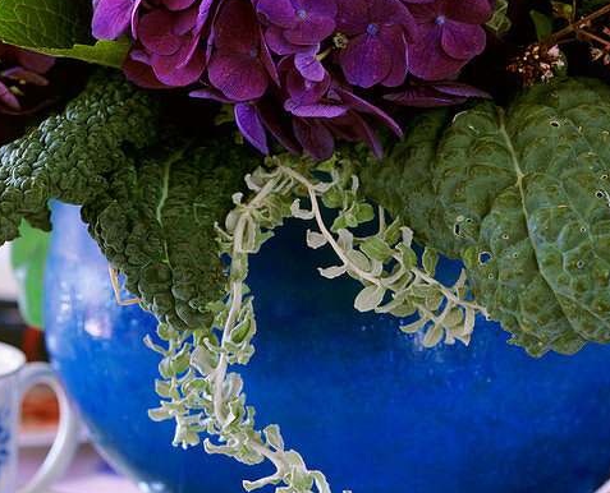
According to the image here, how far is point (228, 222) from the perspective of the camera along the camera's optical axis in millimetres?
515

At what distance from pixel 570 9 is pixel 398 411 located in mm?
171

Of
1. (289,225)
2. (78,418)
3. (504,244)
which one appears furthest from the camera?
(78,418)

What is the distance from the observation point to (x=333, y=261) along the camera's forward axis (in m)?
0.57

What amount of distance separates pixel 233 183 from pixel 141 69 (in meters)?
0.05

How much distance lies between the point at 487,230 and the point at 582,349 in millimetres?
130

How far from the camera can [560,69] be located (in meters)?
0.51

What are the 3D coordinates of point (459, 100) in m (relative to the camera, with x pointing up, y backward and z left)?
(0.05, -0.51, -0.05)

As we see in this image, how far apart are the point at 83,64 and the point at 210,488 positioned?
0.18 m

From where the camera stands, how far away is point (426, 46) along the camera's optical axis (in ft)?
1.59

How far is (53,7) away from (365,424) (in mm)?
197

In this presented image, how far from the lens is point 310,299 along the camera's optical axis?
569 mm

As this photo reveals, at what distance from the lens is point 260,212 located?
515mm

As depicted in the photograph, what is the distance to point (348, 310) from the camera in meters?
0.57

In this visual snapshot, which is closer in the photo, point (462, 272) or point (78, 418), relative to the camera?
point (462, 272)

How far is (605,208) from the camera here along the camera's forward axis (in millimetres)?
464

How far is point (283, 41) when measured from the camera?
48 cm

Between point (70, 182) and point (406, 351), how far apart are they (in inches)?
5.9

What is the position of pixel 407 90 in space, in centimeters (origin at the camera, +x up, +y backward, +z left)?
(5, -50, -3)

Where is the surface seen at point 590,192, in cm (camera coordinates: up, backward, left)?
(2, -47, -9)

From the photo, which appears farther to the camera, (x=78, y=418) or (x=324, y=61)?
(x=78, y=418)

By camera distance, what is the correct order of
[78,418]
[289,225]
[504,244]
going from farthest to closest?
[78,418]
[289,225]
[504,244]
